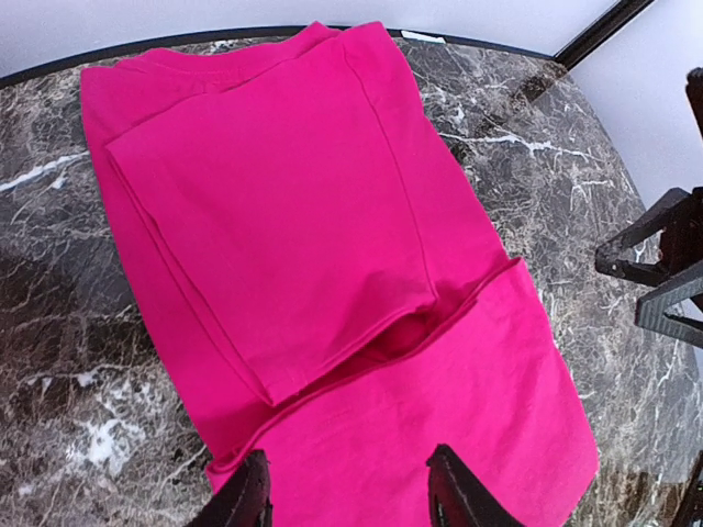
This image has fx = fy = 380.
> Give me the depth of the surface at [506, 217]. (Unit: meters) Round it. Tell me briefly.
The distance from the camera to the surface at [506, 217] is 0.30 m.
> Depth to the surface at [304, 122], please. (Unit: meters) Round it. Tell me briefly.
The distance between the lens and the surface at [304, 122] is 0.23 m.
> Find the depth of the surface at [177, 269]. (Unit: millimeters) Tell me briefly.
The range from the camera to the surface at [177, 269] is 178 mm.
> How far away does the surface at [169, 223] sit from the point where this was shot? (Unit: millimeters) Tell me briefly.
Seen from the camera, the surface at [169, 223] lies at a depth of 182 mm.
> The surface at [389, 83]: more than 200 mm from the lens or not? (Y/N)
Y
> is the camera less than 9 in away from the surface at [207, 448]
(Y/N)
Y
